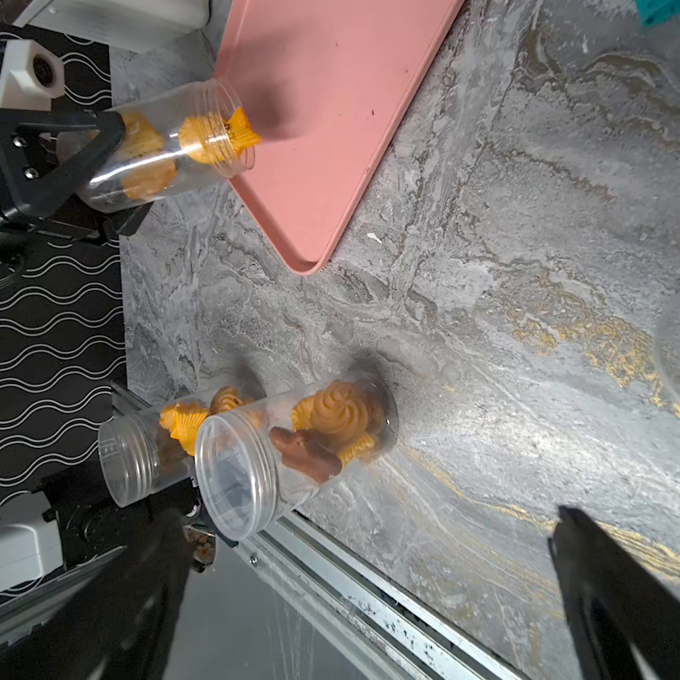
Q: Suppose the picture is rotated 360 degrees. Which side of the gripper would the jar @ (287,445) then be on, left or right?
A: Left
Q: If the gripper must avoid moving toward the jar, should it shift right or left in the camera image?
A: Right
